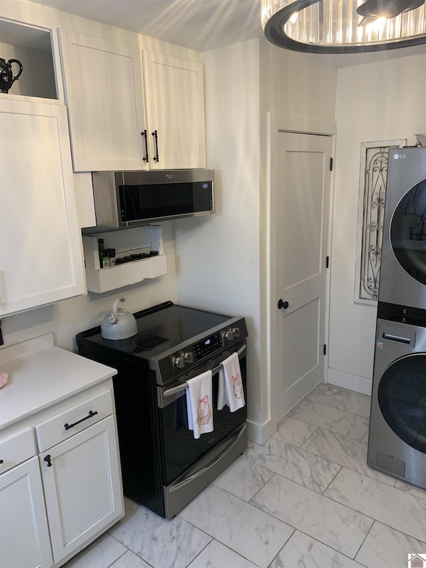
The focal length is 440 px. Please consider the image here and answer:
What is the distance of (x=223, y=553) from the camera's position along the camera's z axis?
6.60 ft

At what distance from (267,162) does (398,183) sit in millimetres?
710

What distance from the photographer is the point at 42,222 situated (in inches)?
73.0

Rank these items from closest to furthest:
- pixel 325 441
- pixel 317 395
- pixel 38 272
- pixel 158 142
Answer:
pixel 38 272, pixel 158 142, pixel 325 441, pixel 317 395

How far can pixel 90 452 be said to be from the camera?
1.92 meters

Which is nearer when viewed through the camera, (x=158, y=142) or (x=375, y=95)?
(x=158, y=142)

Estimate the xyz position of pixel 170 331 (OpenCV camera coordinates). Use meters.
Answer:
(-0.24, 0.27, 2.46)

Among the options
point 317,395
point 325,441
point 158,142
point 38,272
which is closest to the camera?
point 38,272

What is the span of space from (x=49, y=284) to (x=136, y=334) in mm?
631

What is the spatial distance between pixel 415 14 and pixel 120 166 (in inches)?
56.2

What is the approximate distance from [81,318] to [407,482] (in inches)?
79.8

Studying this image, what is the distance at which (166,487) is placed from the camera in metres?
2.15

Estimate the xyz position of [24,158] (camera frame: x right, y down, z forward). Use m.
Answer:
(-0.76, -0.51, 1.75)

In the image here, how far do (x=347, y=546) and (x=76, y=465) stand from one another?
130 cm

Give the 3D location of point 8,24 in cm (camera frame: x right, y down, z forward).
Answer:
(-81, -102, 172)

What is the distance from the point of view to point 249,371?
2754 mm

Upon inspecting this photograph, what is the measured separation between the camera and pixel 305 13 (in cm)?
103

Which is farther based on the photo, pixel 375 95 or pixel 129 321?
pixel 375 95

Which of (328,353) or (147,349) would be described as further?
(328,353)

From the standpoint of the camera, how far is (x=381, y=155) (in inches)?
117

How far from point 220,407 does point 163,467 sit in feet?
1.41

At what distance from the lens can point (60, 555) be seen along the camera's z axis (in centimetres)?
186

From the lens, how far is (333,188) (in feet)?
10.5
